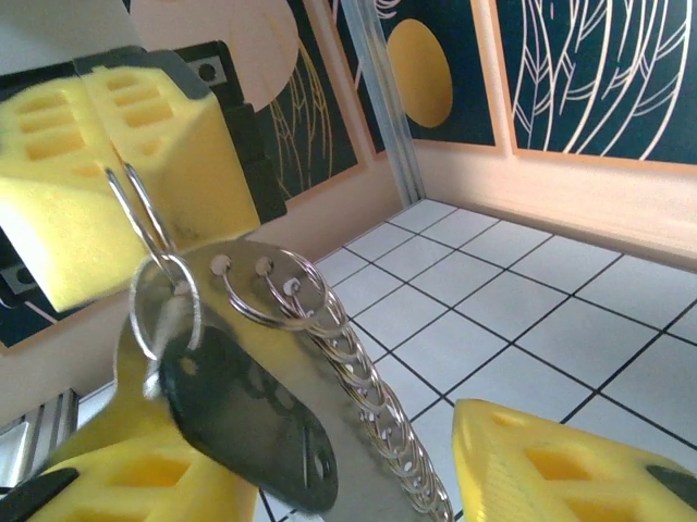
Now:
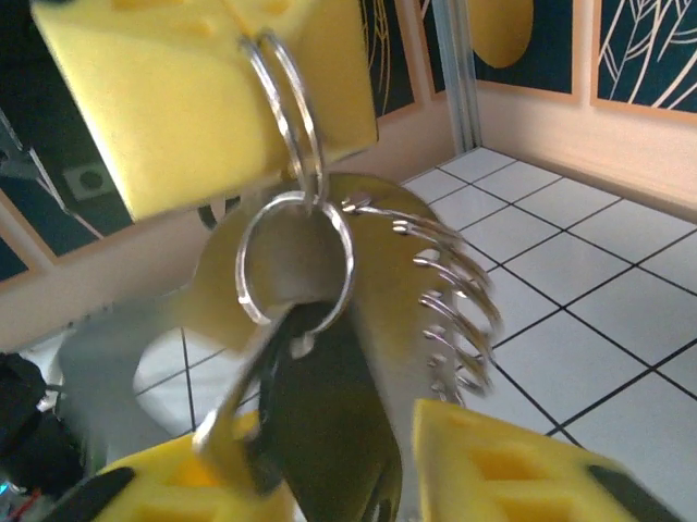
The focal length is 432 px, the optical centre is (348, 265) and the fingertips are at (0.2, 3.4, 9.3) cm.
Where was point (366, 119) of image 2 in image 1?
[244, 209]
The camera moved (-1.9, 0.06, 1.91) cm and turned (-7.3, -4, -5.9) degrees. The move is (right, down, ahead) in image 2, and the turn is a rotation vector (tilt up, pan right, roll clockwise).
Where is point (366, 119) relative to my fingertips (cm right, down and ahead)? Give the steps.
Match in image 1: (244, 209)
Lens distortion: small
With the camera's turn undone = (244, 209) rotated by (7.3, 4, 5.9) degrees = (282, 144)
Shift in x = 282 − 366 = -84 px
Pixels from centre = 282 − 348 = -66 px
Depth = (focal length × move right − pixels from centre × move ahead) / shift = (432 × (-1.9) − (-66) × 1.91) / (-84) = (-820.8 − (-126.06)) / (-84) = -694.74 / (-84) = 8.3 cm
Right of the camera = (x − centre x) × depth / focal length = (366 − 348) × 8.3 / 432 = 0.3 cm
Down from the camera = (y − centre y) × depth / focal length = (119 − 265) × 8.3 / 432 = -2.8 cm
From the fingertips = (right, down, depth) − fingertips = (0.3, -2.8, 8.3) − (0.2, 3.4, 9.3) = (0.1, -6.2, -1.0) cm
Would the fingertips close on that exact spot? no
